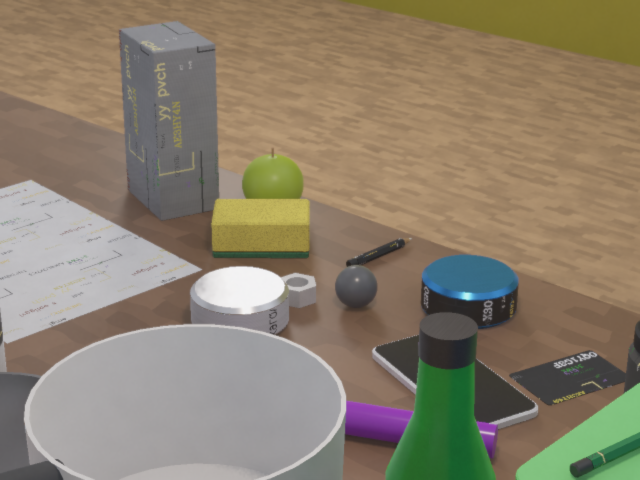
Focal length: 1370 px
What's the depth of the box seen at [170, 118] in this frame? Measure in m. 1.3 m
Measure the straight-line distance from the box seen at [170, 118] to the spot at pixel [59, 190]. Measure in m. 0.2 m
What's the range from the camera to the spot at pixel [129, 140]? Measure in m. 1.4 m
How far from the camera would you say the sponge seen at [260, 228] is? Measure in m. 1.3 m
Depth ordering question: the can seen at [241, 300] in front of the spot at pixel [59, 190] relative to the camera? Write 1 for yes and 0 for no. 1
